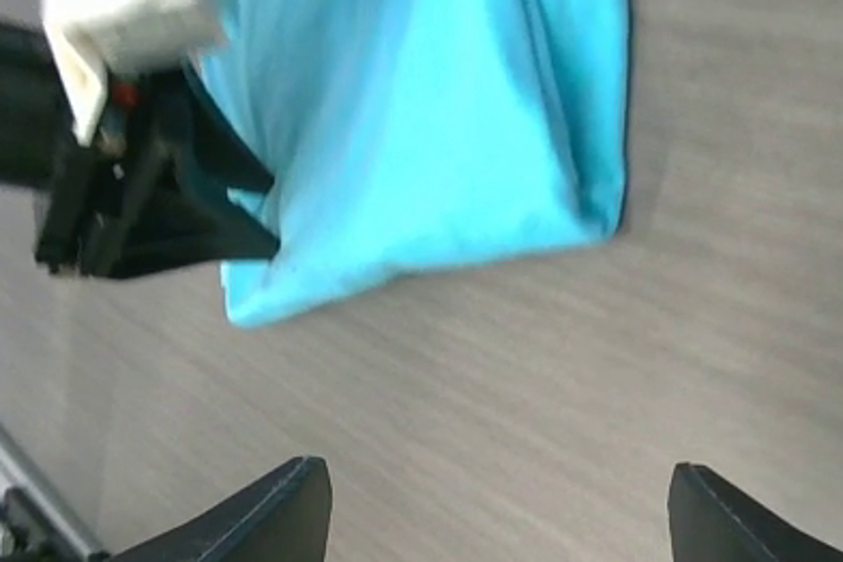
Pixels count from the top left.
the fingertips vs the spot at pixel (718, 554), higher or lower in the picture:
higher
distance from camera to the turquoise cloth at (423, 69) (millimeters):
303
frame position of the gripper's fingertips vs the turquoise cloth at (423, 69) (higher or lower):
lower
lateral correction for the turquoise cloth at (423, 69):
left
